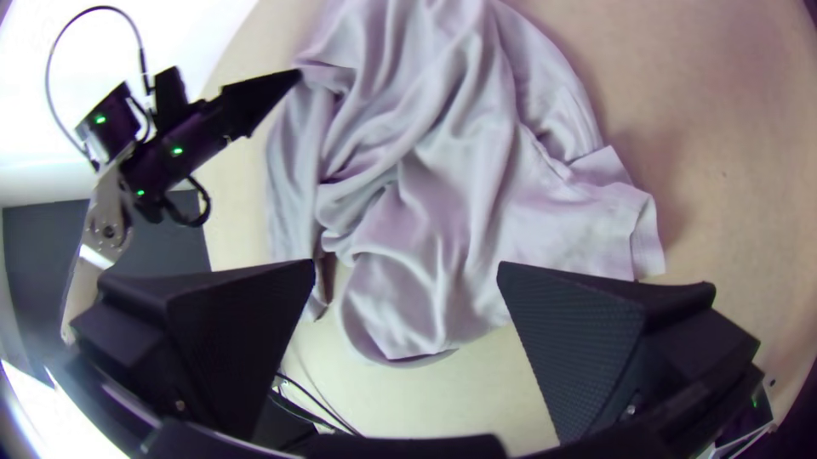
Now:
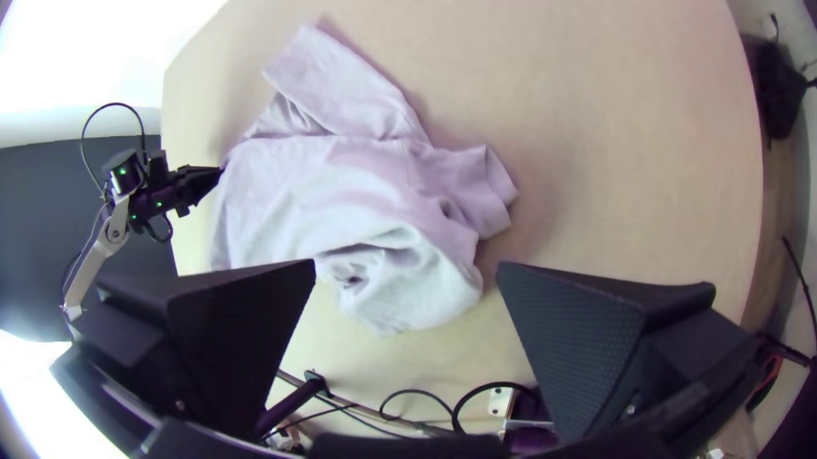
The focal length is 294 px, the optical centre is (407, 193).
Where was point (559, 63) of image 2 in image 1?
out of view
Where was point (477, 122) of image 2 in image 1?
[630, 30]
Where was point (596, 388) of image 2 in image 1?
on the gripper
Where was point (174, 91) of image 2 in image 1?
hidden
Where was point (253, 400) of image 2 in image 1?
on the gripper
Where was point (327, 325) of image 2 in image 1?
[434, 386]
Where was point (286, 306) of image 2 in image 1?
on the gripper
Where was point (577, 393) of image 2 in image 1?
on the gripper
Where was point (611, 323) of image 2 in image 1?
on the gripper
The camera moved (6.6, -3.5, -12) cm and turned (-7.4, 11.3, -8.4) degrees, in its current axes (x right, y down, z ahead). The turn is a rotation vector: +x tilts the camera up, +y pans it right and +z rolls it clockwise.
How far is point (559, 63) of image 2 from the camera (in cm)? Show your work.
In image 1: out of view, so can't triangulate
Estimated depth: about 21.3 cm
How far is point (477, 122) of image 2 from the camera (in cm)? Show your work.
In image 1: (630, 30)
Lens distortion: too large to triangulate
Estimated depth: about 25.4 cm
